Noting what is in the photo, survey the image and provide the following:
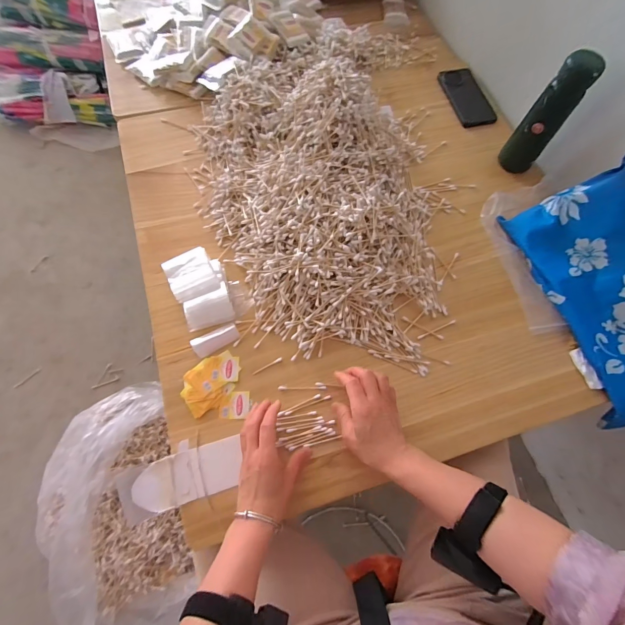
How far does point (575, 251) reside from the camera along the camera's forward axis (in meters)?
0.52

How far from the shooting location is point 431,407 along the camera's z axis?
0.48 m

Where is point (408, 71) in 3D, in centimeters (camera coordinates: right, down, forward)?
(20.0, -50.4, 71.1)

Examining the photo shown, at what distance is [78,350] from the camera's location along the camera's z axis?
3.196ft

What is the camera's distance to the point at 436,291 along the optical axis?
1.745ft

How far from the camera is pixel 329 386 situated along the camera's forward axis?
48.9 centimetres

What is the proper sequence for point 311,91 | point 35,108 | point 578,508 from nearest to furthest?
point 311,91
point 578,508
point 35,108

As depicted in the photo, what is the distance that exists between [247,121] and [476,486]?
635 millimetres

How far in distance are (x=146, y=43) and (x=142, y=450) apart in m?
0.88

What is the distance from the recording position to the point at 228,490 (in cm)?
44.4

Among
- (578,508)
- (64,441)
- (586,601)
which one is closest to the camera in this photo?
(586,601)

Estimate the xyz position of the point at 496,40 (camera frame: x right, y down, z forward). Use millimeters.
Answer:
(368, -544, 681)

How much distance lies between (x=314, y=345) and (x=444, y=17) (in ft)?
2.72

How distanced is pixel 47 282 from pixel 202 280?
0.84 m

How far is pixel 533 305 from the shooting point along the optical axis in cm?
51.1

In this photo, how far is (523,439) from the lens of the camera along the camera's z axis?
31.81 inches

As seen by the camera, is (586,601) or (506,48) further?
(506,48)

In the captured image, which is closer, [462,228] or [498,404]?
[498,404]

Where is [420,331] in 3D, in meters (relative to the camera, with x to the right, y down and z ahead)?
(0.163, 0.029, 0.515)

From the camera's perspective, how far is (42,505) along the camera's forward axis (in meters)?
0.76

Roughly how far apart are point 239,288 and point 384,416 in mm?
285

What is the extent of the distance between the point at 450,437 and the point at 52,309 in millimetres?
1121

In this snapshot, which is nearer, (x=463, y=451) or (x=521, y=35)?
(x=463, y=451)
